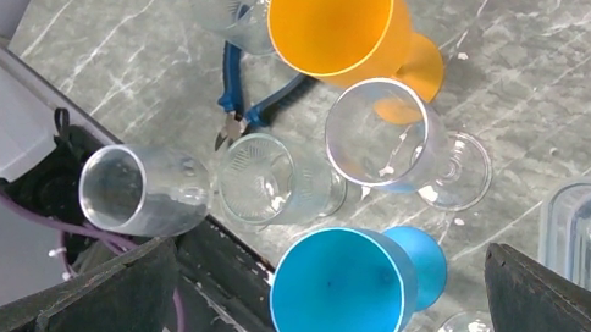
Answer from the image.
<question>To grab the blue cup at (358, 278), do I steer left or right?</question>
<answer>right</answer>
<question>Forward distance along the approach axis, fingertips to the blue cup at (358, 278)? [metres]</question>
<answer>0.120 meters</answer>
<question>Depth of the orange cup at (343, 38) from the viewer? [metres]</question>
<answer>0.393 meters</answer>
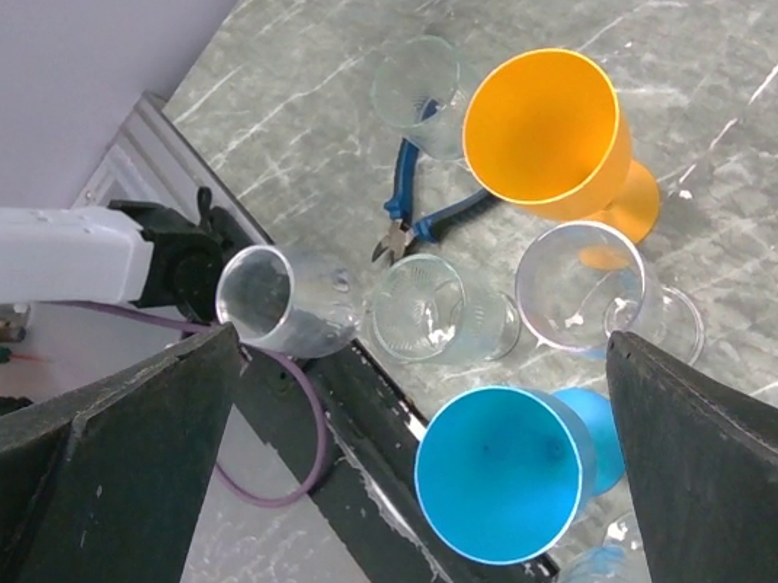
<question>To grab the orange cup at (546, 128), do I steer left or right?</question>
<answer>right</answer>
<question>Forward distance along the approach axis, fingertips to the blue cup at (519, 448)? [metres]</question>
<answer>0.080 meters</answer>
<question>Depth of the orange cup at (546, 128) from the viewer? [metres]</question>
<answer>0.382 meters</answer>
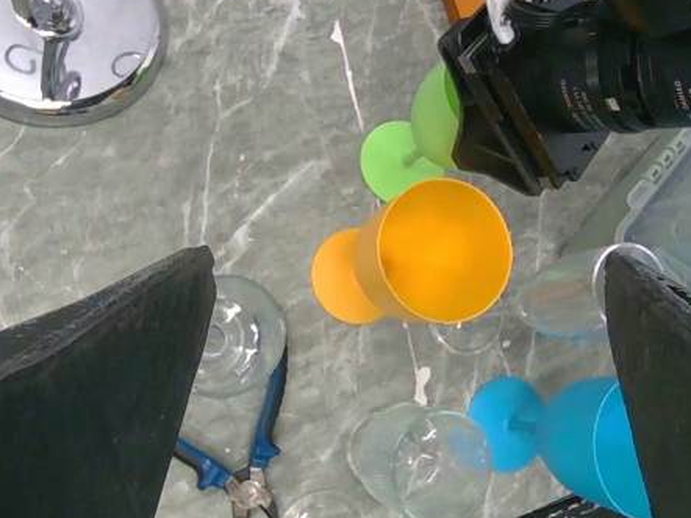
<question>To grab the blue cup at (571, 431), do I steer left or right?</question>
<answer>right</answer>
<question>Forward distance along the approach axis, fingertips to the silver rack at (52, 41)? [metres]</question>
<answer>0.284 meters</answer>
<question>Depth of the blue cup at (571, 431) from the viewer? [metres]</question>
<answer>0.418 meters</answer>
